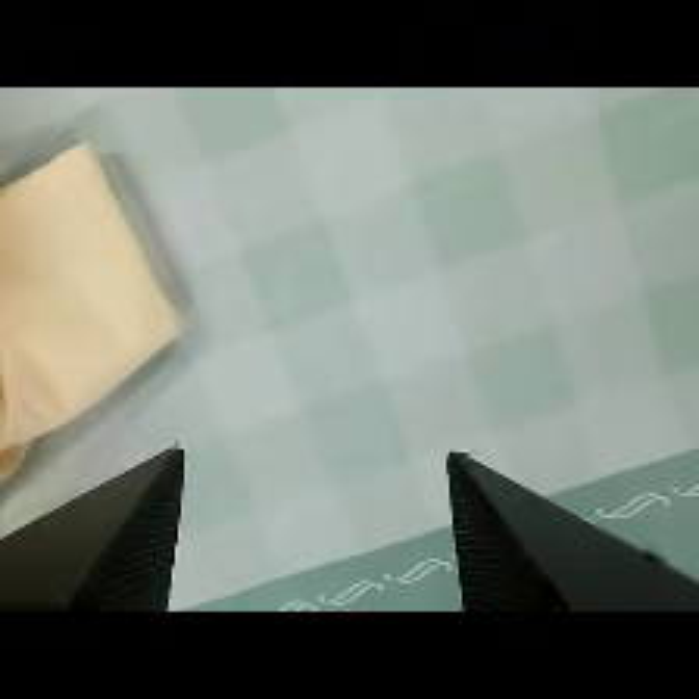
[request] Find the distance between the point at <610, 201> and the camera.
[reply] 30.9cm
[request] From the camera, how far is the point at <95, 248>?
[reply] 31.0cm
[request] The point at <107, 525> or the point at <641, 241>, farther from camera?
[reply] the point at <641, 241>
